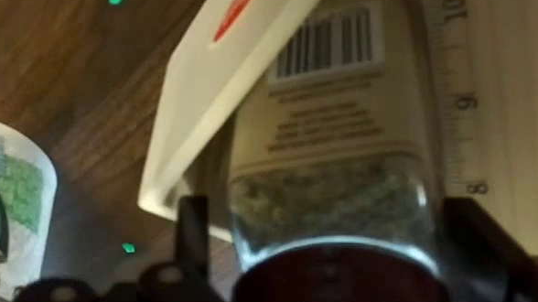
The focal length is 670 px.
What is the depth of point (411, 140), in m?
0.138
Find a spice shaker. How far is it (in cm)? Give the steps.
Pixel: (330, 167)
Edge pixels: (227, 188), (436, 167)
Size in pixels = √((436 − 227)² + (188 − 167)²) = 210 px
Actual size ≈ 4.3 cm
Depth = focal length × actual size / size in pixels = 670 × 4.3 / 210 = 13.7 cm
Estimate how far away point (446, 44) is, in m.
0.159
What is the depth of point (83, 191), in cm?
28.1
